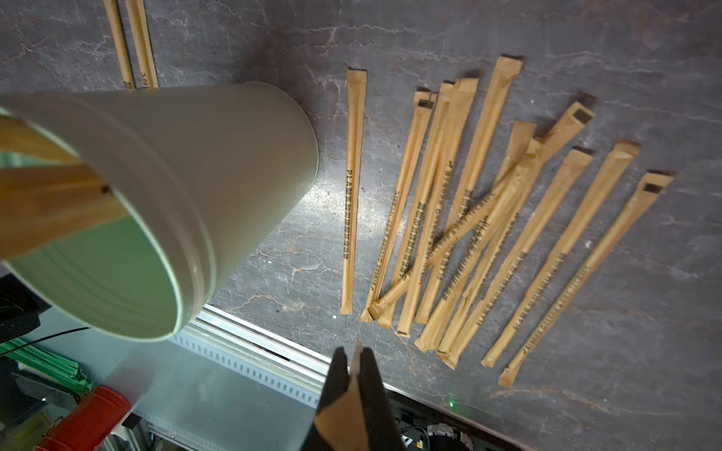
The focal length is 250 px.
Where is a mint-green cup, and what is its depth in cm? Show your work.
Location: (204, 157)
Endpoints: (156, 89), (168, 337)
Size in the image = √((168 - 156)² + (337 - 89)²) = 248 px
Physical size ≈ 11.1 cm
Distance from the camera = focal length × physical size / size in the image = 250 × 11.1 / 248 = 11.2 cm
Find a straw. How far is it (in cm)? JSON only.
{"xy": [625, 152], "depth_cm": 17.3}
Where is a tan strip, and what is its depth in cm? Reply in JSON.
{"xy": [354, 76], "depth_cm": 19.2}
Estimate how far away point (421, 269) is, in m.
0.236
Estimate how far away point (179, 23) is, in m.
0.206
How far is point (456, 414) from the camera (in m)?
0.349
